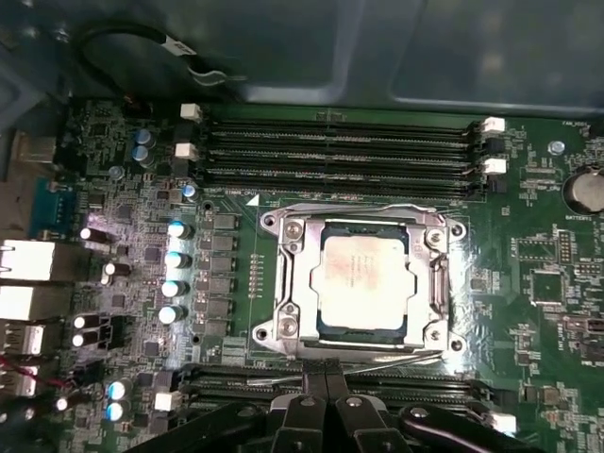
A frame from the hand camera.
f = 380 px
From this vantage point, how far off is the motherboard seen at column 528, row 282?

The distance between the lens and the motherboard seen at column 528, row 282 is 7.2 in.

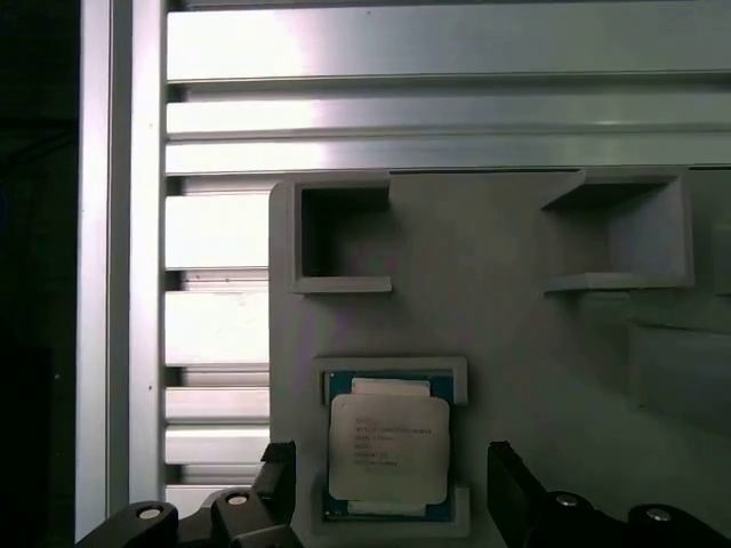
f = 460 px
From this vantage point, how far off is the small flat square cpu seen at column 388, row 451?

The distance between the lens and the small flat square cpu seen at column 388, row 451 is 6.3 in.

